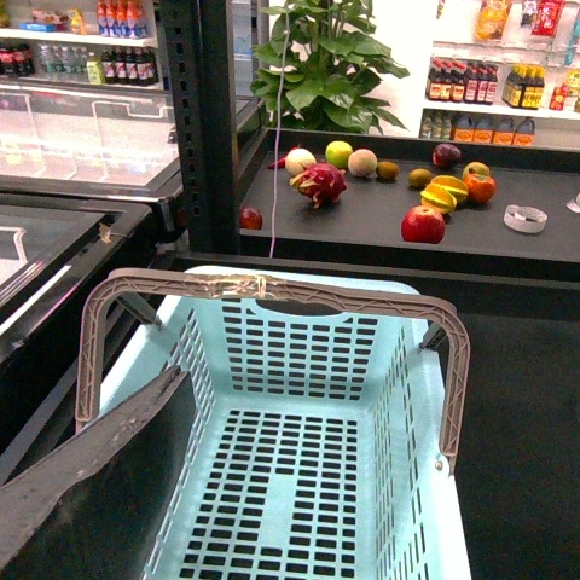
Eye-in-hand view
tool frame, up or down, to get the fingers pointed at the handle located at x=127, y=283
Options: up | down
down
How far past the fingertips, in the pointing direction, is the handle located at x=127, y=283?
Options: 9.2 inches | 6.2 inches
9.2 inches
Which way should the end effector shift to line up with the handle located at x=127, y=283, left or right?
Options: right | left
left
